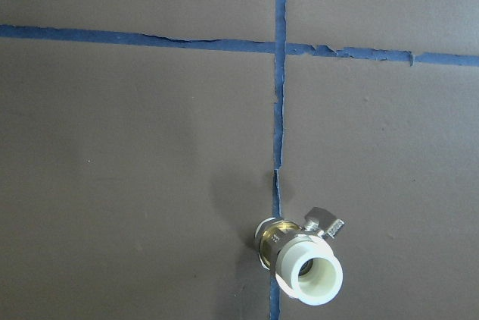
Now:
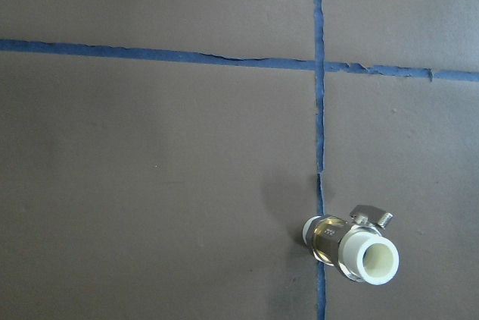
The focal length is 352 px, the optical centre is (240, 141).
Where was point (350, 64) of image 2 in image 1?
[316, 47]
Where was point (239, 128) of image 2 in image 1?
[185, 119]
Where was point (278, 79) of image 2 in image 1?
[231, 63]
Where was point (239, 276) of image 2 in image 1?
[183, 281]
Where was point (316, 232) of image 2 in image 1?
[264, 237]
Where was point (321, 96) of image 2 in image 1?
[281, 83]
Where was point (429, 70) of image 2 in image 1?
[409, 52]
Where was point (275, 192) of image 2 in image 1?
[225, 190]
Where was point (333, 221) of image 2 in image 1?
[286, 224]
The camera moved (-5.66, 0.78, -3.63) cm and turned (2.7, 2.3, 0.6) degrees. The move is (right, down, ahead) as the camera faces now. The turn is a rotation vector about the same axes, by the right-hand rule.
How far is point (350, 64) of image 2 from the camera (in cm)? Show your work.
In image 1: (316, 47)
Lens distortion: small
Without the rotation = (316, 47) rotated by (-2.7, -2.3, -0.6) degrees = (300, 65)
Shift in x = 300 - 350 = -50 px
Pixels from centre = 300 - 240 = 60 px
Depth = (focal length * move right - pixels from centre * move ahead) / shift = (352 * (-5.66) - 60 * (-3.63)) / (-50) = (-1992.32 - (-217.8)) / (-50) = -1774.52 / (-50) = 35.5 cm
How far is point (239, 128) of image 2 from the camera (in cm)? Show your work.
In image 1: (185, 119)
Lens distortion: small
Without the rotation = (185, 119) rotated by (-2.7, -2.3, -0.6) degrees = (170, 136)
Shift in x = 170 - 239 = -69 px
Pixels from centre = 170 - 240 = -70 px
Depth = (focal length * move right - pixels from centre * move ahead) / shift = (352 * (-5.66) - (-70) * (-3.63)) / (-69) = (-1992.32 - 254.1) / (-69) = -2246.42 / (-69) = 32.6 cm
